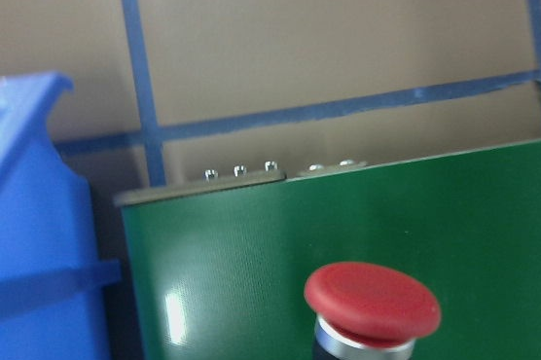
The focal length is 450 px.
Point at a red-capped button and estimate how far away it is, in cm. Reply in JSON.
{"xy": [373, 304], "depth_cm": 13.2}
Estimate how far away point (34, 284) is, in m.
0.202
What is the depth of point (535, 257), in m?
0.209
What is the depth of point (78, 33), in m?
0.276
